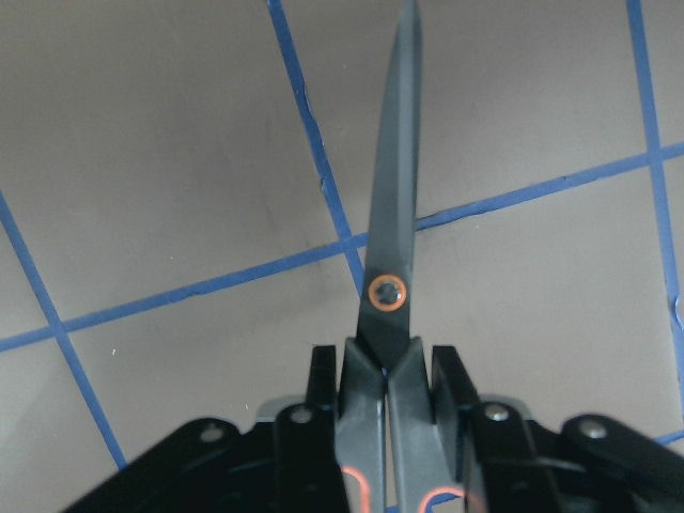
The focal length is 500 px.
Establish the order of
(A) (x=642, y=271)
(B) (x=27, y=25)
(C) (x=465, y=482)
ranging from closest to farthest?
(C) (x=465, y=482), (B) (x=27, y=25), (A) (x=642, y=271)

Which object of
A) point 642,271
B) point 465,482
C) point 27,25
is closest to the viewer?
point 465,482

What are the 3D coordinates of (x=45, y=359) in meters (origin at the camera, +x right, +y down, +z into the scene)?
(-0.241, 0.082, 0.392)

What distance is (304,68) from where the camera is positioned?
34.4 centimetres

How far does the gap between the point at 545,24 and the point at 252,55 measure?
201 millimetres

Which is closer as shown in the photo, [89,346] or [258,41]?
[258,41]

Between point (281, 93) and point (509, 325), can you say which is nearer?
point (281, 93)

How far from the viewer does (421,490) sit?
0.440 feet

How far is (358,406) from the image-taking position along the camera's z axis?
136 mm

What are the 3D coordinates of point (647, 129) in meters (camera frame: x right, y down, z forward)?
(0.212, -0.090, 0.356)

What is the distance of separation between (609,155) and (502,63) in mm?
103

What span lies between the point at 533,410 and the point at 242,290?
0.835 ft

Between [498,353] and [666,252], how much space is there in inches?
5.78

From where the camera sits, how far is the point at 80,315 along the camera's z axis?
38.4 centimetres

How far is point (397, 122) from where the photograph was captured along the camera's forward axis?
141mm

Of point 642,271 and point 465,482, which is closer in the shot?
point 465,482

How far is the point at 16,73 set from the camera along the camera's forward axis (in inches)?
13.48

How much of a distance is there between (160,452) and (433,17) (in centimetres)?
32.6

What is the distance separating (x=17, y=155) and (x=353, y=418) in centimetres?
34.5

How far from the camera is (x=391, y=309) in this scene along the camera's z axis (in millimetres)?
142

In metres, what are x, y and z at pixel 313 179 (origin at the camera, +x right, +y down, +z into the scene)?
(-0.027, -0.055, 0.362)

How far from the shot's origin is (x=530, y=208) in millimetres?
369

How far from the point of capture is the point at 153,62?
0.342 metres
